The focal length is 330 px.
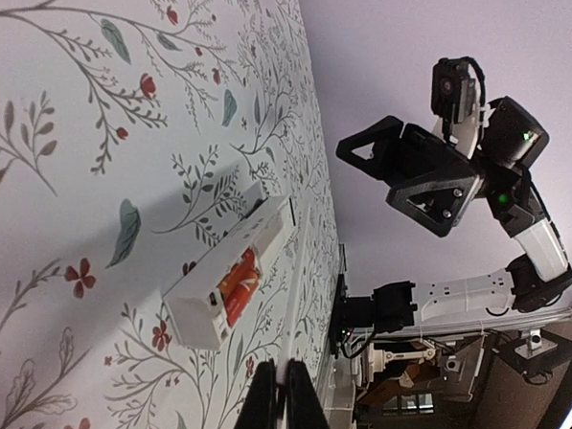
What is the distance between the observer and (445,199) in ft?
0.82

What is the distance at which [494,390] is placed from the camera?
3.41 m

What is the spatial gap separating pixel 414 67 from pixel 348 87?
0.497 feet

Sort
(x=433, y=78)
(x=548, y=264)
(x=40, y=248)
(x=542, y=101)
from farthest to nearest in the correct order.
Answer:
(x=542, y=101), (x=548, y=264), (x=433, y=78), (x=40, y=248)

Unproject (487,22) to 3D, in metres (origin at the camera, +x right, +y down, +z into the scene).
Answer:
(0.439, -0.412, 0.531)

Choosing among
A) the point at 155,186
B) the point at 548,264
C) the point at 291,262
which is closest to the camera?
the point at 155,186

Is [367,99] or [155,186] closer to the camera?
[155,186]

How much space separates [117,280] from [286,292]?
216mm

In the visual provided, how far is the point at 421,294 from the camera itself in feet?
1.79

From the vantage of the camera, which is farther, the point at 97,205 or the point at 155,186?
the point at 155,186

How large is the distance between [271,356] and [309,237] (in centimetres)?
20.3

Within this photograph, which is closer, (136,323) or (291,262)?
(136,323)

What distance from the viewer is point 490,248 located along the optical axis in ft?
2.34

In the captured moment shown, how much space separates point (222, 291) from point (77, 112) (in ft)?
0.31

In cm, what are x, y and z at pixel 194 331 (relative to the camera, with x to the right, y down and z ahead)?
(-4.0, 5.2, 13.4)

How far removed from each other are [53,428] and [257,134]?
24.5 centimetres

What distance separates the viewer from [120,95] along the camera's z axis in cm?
11.3

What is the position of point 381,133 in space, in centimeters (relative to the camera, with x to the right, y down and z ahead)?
(9.0, -7.6, 29.2)

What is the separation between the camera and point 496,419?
3.09 metres

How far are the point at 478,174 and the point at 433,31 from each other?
0.51m

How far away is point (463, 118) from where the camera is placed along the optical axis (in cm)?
24.7

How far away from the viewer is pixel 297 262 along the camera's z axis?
356mm

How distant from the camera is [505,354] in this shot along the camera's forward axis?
79.7 cm
